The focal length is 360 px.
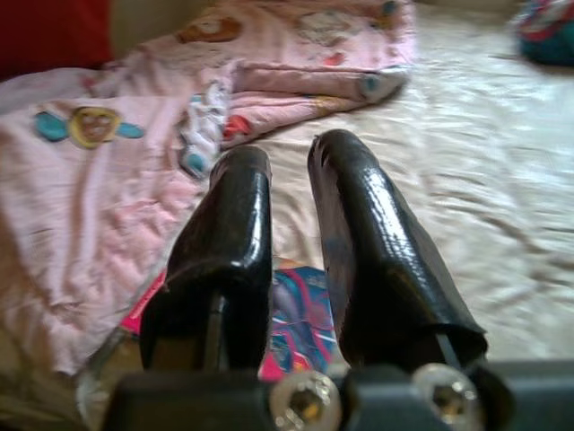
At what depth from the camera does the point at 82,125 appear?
490 millimetres

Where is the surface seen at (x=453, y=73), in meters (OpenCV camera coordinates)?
(0.414, -0.340, 0.865)

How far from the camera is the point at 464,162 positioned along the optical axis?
1.979ft

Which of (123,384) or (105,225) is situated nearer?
(123,384)

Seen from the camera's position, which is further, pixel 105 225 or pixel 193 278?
pixel 105 225

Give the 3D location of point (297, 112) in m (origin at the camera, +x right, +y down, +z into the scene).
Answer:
(0.025, -0.183, 0.655)

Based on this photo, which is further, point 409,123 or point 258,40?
point 258,40

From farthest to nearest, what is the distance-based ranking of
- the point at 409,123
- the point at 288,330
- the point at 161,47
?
the point at 161,47
the point at 409,123
the point at 288,330

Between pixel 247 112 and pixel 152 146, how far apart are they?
188mm

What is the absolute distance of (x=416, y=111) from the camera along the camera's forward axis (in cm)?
72.5

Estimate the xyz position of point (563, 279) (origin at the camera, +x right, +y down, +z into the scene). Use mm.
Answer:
(343, 82, 435)

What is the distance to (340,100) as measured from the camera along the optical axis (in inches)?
27.55

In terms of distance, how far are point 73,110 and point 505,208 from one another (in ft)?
2.08

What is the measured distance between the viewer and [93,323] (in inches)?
13.77

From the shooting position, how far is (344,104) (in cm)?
70.0

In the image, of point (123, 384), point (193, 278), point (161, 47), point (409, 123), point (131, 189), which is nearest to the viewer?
point (123, 384)

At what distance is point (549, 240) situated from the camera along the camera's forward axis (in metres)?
0.48

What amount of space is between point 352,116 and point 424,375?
678 millimetres

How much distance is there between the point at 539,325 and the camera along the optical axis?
38.9 cm

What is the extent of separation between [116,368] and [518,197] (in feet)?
1.92

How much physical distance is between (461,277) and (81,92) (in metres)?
0.72

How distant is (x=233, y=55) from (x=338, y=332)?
2.758 feet

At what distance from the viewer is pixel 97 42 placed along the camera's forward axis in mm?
761
